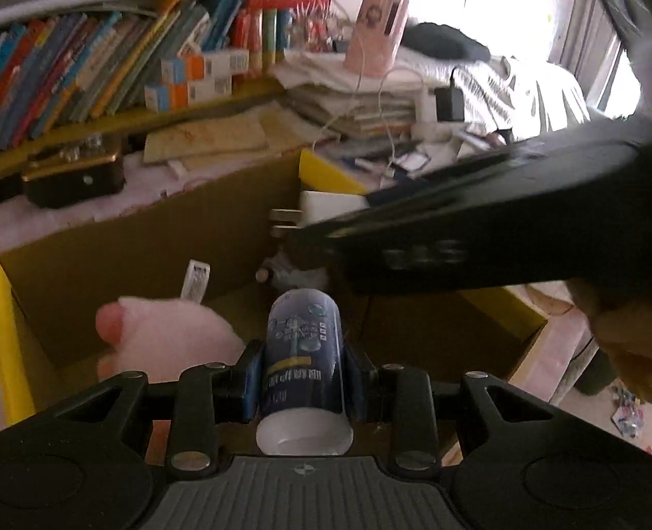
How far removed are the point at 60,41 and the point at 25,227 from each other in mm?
291

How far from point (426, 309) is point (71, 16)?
0.60 metres

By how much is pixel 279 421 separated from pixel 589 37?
3.89m

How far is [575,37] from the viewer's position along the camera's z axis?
7.927 feet

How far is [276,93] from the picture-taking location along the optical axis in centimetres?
65.0

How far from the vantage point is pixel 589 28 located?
7.552 ft

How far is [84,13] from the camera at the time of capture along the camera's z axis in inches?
15.27

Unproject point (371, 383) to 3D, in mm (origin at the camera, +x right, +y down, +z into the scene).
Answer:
(13, 32, 101)

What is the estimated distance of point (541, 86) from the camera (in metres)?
1.73

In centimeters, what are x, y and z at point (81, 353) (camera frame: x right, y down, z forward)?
(-18.3, 6.8, 24.0)

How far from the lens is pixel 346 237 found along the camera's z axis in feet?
0.34

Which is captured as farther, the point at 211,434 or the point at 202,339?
the point at 202,339

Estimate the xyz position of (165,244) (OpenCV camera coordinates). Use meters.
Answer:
(-0.108, -0.014, 0.242)

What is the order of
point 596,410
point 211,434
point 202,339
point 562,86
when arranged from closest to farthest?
point 211,434 → point 202,339 → point 596,410 → point 562,86

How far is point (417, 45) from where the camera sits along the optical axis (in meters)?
1.11

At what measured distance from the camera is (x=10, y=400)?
4.21 inches

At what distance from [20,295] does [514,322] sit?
11.43 inches

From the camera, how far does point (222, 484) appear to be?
54 millimetres

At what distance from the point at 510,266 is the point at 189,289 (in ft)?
0.49

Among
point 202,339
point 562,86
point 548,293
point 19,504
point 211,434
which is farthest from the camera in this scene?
point 562,86

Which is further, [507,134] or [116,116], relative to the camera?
[507,134]

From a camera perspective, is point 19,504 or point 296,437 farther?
point 296,437

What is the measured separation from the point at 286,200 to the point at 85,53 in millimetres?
443
